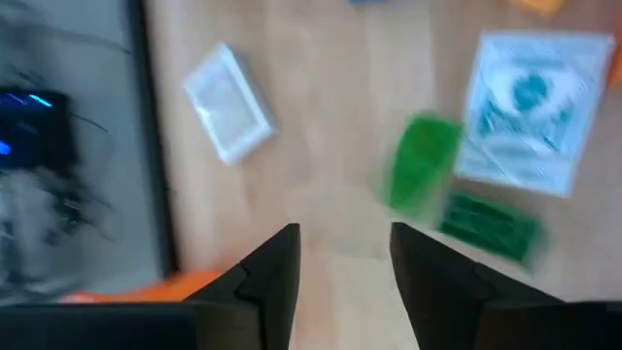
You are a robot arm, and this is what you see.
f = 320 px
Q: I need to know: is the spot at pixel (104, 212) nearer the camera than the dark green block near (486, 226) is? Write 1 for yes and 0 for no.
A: 0
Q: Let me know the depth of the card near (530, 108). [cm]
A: 18.9 cm.
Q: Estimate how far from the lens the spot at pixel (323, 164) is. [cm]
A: I'd say 27.9 cm.
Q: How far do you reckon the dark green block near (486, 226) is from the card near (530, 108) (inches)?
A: Around 3.1 in, point to point.
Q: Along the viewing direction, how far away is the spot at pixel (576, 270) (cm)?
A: 20.4 cm or so.
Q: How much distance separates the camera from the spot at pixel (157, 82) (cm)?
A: Close to 36.1 cm.
